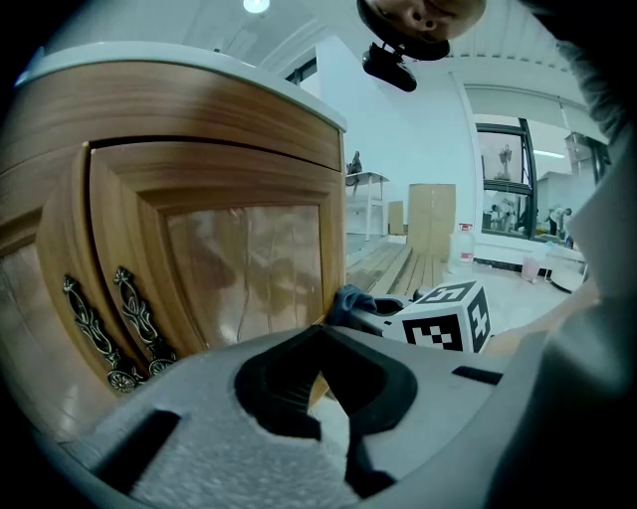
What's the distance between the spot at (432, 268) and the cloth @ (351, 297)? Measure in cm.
About 152.0 centimetres.
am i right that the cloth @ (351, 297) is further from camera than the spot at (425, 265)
No.
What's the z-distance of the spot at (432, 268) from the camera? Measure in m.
About 1.283 metres.
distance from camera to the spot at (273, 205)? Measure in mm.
About 146 millimetres.
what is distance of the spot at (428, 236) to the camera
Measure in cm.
About 171.1 centimetres.
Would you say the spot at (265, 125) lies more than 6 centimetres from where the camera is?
Yes.
